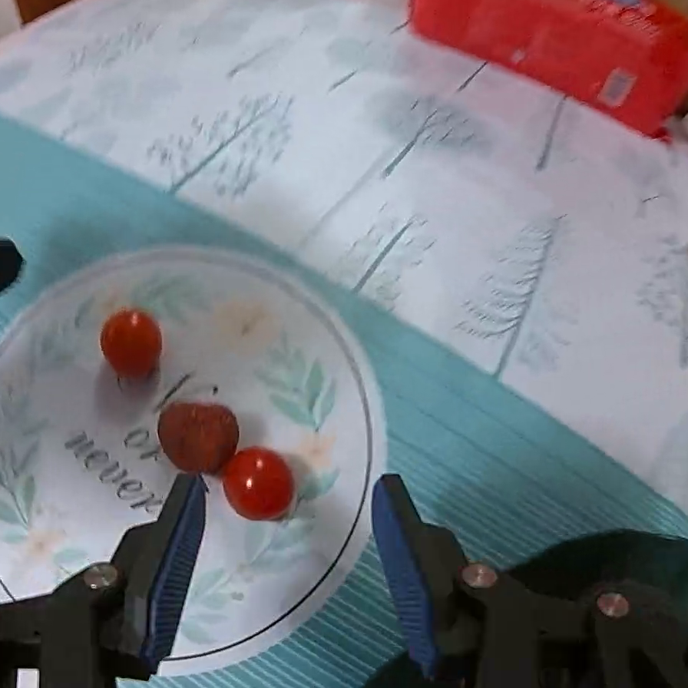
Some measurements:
the rounder red tomato located at (257, 481) span across:
26 millimetres
